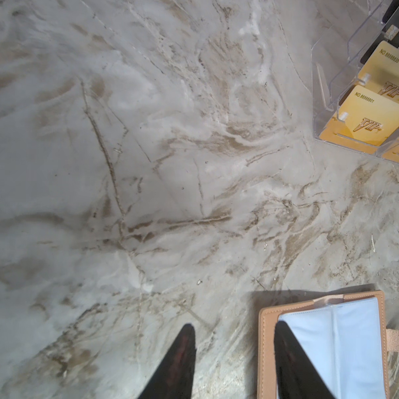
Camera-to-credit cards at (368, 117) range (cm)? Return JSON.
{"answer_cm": 20.8}
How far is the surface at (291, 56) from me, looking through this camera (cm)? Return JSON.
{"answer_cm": 23.4}
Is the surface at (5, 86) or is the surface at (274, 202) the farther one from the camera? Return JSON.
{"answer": "surface at (274, 202)"}
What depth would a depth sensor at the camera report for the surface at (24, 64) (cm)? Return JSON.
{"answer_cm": 16.7}
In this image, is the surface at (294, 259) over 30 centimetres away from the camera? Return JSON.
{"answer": false}
